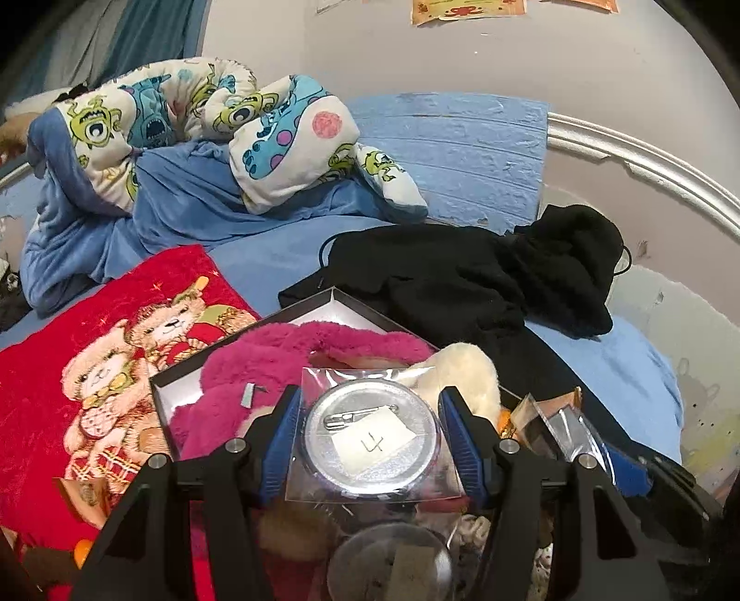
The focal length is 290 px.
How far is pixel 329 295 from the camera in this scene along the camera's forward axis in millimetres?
299

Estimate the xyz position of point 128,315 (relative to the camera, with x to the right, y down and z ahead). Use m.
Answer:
(-0.364, 0.000, 0.311)

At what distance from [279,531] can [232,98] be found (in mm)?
991

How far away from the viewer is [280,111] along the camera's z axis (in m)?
0.574

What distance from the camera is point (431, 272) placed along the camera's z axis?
0.944ft

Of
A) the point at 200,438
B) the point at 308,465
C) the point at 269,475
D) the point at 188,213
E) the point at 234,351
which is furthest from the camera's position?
the point at 188,213

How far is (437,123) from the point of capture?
2.074ft

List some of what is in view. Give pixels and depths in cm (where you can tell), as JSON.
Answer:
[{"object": "dark box", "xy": [333, 296], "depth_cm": 30.2}, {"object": "cartoon-print duvet", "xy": [208, 125], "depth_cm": 59.7}, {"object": "bagged silver pin badge", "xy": [370, 435], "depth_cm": 9.9}, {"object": "red bear-print cloth", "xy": [107, 370]}, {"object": "black garment", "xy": [486, 278], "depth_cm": 27.5}]

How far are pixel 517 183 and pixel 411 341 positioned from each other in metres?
0.576

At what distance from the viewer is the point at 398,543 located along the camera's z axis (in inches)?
3.55

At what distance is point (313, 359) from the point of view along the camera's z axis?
0.652ft

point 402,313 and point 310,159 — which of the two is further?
point 310,159

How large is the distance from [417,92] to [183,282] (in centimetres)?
77.8

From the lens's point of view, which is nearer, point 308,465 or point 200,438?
point 308,465

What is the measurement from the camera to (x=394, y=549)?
0.088 meters

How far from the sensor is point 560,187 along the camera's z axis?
0.484m

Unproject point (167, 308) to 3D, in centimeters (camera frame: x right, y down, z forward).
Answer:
(-29.1, -1.1, 32.9)

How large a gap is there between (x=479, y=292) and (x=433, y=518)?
0.211 metres
